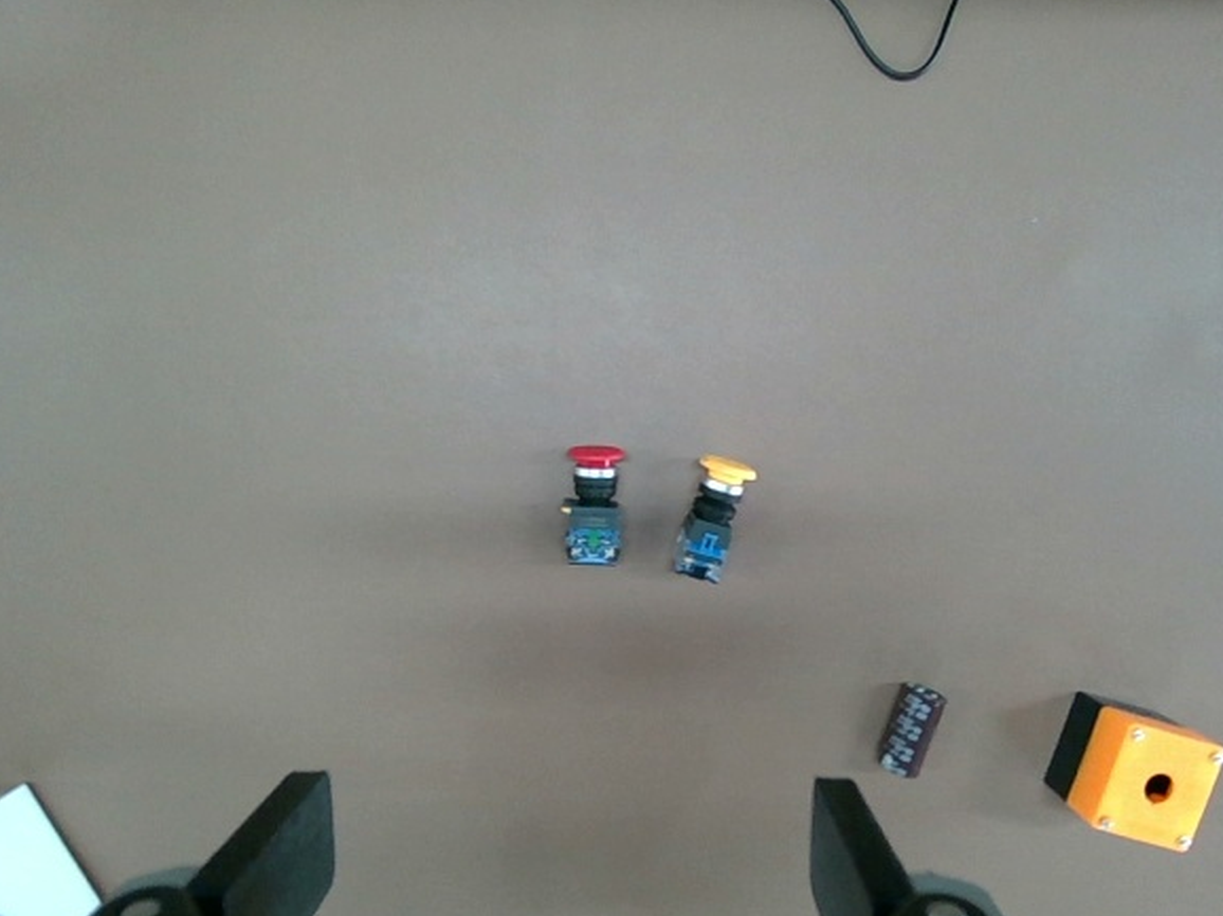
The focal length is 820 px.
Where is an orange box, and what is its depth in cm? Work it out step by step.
Location: (1139, 771)
Edges: (1111, 832), (1154, 717)
Span in pixels = sqrt((1154 - 1111)^2 + (832 - 717)^2) = 123 px
Physical span: about 8.4 cm
Distance = focal length * physical span / span in pixels = 820 * 8.4 / 123 = 56.0 cm
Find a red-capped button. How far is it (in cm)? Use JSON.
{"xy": [593, 508], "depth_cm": 54.3}
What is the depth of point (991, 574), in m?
0.589
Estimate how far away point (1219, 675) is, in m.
0.607
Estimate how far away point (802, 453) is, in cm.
57.3
